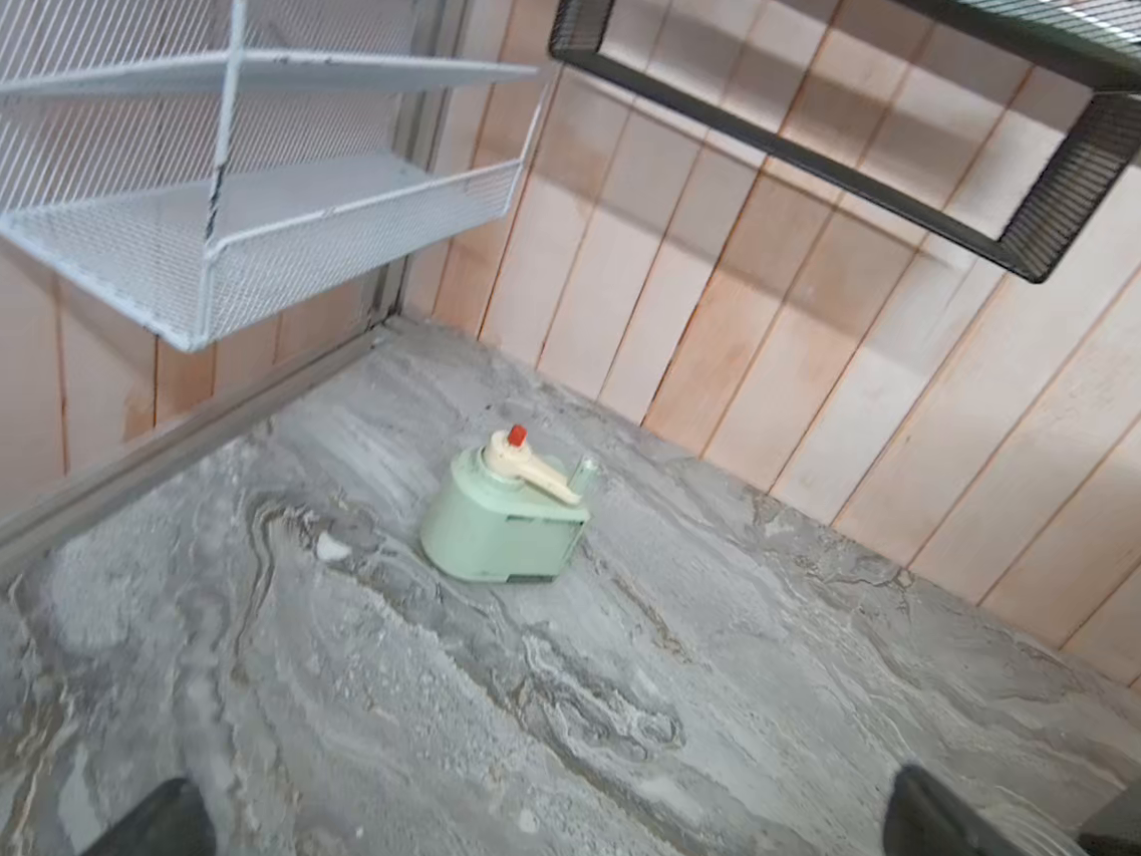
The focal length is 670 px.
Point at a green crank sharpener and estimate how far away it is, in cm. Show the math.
Position in the image: (504, 520)
Endpoints: (477, 581), (537, 454)
Span in the image = √((537 − 477)² + (581 − 454)²) = 140 px
Real span ≈ 7.8 cm
Depth = focal length × real span ÷ span in the image = 670 × 7.8 ÷ 140 = 37.3 cm
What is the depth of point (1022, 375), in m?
0.555
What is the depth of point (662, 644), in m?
0.420
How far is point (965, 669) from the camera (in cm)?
50.7
